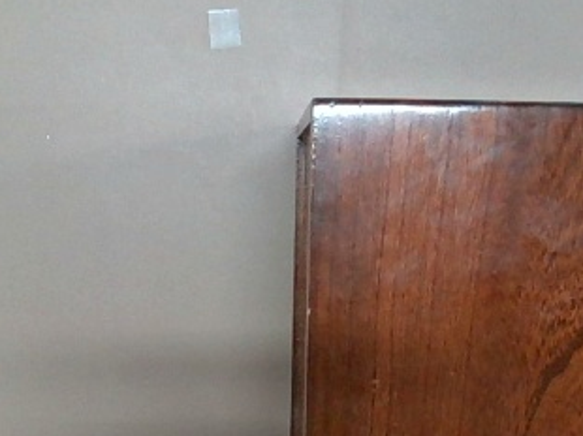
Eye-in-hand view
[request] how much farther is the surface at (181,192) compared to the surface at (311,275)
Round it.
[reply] 20 centimetres.
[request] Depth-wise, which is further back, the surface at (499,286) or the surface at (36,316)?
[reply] The surface at (36,316) is the more distant one.
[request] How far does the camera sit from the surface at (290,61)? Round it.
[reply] It's roughly 59 centimetres from the lens.
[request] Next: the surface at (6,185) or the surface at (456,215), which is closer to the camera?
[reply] The surface at (456,215) is closest.
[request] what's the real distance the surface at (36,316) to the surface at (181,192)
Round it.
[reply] Just about 16 centimetres.
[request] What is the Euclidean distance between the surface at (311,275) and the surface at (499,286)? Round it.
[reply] 10 centimetres
